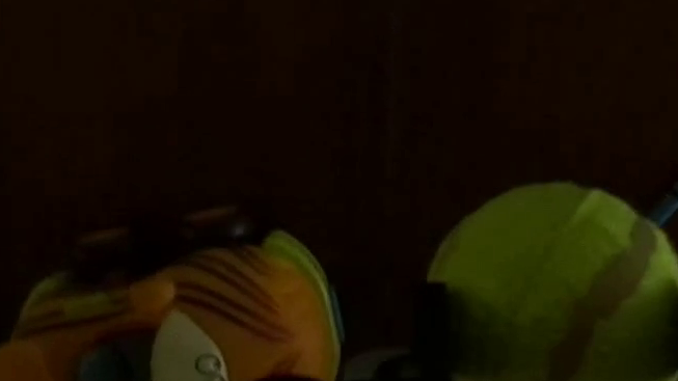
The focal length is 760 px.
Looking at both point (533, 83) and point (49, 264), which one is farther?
point (49, 264)

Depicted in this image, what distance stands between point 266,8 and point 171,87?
5.0cm

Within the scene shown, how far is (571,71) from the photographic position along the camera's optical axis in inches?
12.19

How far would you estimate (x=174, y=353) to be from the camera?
27.3 centimetres

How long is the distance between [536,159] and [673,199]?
0.061 m

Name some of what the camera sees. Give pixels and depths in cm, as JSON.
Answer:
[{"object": "orange toy car", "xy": [178, 345], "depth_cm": 27.3}, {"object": "yellow-green tennis ball", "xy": [531, 255], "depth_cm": 15.9}]

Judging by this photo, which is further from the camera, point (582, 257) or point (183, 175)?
point (183, 175)

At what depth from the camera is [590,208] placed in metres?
0.161

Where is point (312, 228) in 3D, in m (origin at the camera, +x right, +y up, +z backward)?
(-0.011, -0.017, -0.327)

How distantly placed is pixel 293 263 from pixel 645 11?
0.175m

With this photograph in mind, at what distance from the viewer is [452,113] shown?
12.42 inches

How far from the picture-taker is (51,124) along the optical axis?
12.79 inches

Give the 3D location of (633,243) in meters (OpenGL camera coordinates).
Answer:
(0.064, -0.011, -0.158)

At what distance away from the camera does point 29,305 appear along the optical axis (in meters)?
0.305

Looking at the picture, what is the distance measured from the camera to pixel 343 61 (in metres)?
0.315

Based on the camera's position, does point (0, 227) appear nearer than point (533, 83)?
No

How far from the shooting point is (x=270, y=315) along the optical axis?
279 millimetres

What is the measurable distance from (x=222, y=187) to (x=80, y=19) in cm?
8.5
